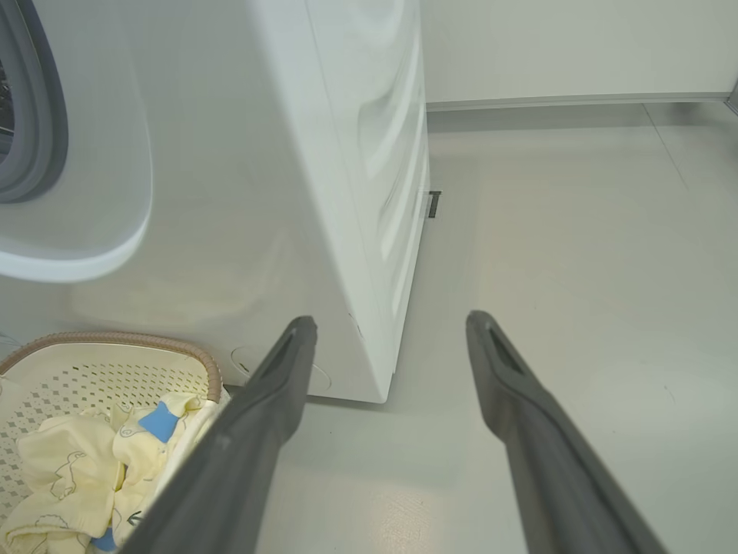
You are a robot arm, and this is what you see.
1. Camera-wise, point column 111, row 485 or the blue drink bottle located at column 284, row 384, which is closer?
Not in frame.
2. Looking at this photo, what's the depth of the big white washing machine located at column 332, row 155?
Approximately 0.226 meters.
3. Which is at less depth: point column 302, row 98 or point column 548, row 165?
Point column 302, row 98.
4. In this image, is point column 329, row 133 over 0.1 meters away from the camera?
Yes.
